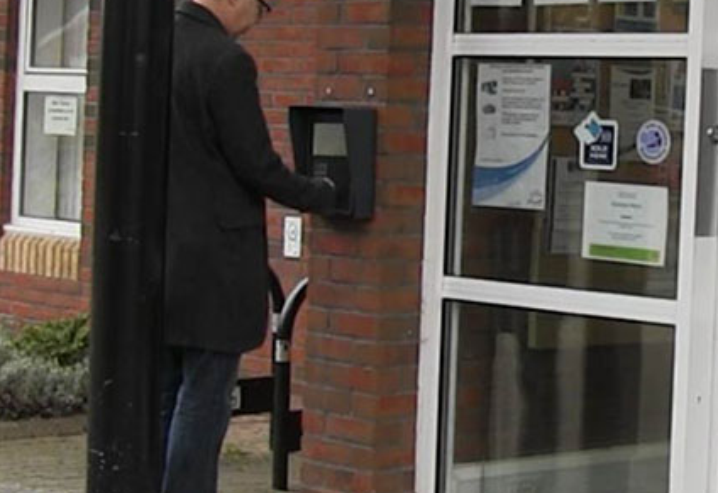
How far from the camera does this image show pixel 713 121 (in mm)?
6435

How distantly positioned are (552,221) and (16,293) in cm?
607

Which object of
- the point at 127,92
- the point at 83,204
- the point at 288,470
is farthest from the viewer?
the point at 83,204

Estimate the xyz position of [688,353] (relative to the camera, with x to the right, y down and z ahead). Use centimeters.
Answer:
(107, 35, 643)

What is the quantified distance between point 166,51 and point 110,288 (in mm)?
794

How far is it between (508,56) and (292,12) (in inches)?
127

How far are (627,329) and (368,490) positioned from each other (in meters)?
1.15

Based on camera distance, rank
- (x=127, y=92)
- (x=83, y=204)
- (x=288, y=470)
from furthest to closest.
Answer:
1. (x=83, y=204)
2. (x=288, y=470)
3. (x=127, y=92)

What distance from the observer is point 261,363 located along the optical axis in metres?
10.5

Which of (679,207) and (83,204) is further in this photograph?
(83,204)

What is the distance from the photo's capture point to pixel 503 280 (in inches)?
280

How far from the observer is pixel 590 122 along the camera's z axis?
6.86m

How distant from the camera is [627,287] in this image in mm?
6679

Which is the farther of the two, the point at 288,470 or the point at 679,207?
the point at 288,470

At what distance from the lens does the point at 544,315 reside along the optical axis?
698 centimetres

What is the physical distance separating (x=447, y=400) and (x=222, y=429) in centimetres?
86

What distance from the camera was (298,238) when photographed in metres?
10.1

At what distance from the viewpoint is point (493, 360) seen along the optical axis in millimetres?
7200

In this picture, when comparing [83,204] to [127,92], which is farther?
[83,204]

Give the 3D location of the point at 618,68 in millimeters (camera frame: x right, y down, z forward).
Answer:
(882, -603, 6761)

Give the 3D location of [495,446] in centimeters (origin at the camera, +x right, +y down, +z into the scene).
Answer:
(50, 73, 722)

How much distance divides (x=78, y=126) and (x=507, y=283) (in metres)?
5.66

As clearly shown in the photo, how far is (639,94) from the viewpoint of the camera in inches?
264
